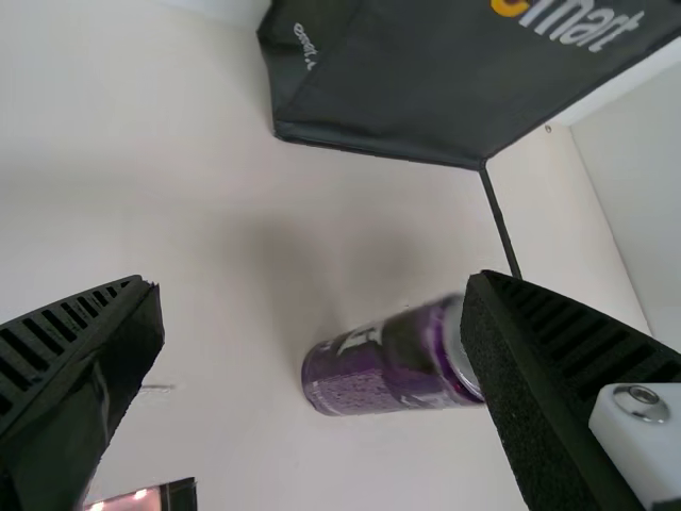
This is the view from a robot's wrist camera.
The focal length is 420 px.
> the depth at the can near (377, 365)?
Roughly 0.228 metres.
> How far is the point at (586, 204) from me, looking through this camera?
Roughly 0.653 metres.
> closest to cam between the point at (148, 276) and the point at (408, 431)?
The point at (148, 276).
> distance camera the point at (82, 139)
Roughly 0.278 metres.
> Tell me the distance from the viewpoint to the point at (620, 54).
Roughly 0.362 metres.
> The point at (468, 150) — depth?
Roughly 0.483 metres.
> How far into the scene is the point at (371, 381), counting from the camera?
Roughly 0.233 metres.
